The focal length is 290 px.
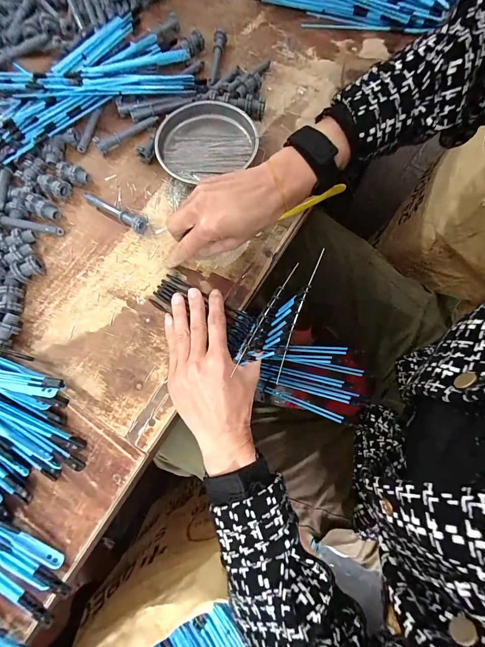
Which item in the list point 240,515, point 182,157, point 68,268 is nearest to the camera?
point 240,515

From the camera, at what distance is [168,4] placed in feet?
1.61

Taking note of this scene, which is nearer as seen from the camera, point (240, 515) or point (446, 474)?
point (240, 515)

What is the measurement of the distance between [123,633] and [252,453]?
230 mm

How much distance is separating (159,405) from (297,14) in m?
0.64

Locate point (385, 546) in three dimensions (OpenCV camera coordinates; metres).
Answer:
(0.118, 0.184, 0.244)

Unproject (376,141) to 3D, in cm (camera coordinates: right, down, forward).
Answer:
(12.7, -17.3, 27.9)

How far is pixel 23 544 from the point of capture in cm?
26.5

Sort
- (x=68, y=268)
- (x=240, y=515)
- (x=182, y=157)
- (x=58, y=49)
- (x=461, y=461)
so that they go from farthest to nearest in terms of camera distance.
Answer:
(x=58, y=49) > (x=182, y=157) > (x=68, y=268) > (x=461, y=461) > (x=240, y=515)

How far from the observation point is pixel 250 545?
0.825 ft

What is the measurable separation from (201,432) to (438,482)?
24.1 cm

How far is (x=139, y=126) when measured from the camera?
0.41 m

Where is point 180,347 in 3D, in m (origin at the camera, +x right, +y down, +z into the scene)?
(-0.064, 0.025, 0.303)

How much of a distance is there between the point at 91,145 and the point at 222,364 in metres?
0.35

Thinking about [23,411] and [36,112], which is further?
[36,112]

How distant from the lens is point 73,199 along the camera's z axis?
38.8cm

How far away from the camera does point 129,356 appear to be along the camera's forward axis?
32.8 cm

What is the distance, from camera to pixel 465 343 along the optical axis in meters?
0.24

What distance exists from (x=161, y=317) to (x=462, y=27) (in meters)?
0.37

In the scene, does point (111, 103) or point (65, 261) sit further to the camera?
point (111, 103)

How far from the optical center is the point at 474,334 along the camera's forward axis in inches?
9.30

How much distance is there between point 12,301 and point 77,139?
0.787 ft

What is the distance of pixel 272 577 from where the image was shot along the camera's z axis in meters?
0.24
